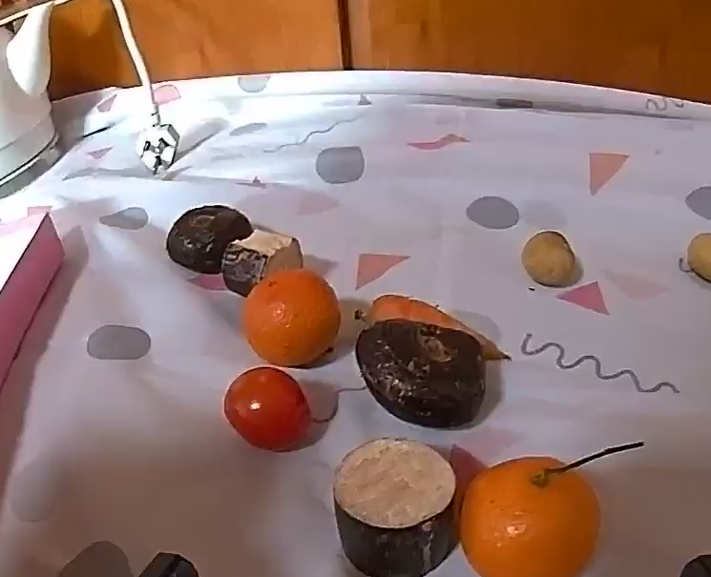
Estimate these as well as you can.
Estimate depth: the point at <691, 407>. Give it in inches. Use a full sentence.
From where the picture was taken, the point at <691, 407> is about 7.9 inches away.

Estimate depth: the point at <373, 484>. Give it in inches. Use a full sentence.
From where the picture was taken, the point at <373, 484> is about 6.2 inches away.

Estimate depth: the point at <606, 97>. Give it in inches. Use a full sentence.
From where the picture was taken, the point at <606, 97> is about 17.4 inches away.

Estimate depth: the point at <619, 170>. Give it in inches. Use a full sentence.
From where the picture was taken, the point at <619, 170> is about 12.9 inches away.

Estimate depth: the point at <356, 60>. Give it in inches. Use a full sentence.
From where the picture was taken, the point at <356, 60> is about 19.8 inches away.

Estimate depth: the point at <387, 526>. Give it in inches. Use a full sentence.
From where the picture was taken, the point at <387, 526> is about 5.6 inches away.

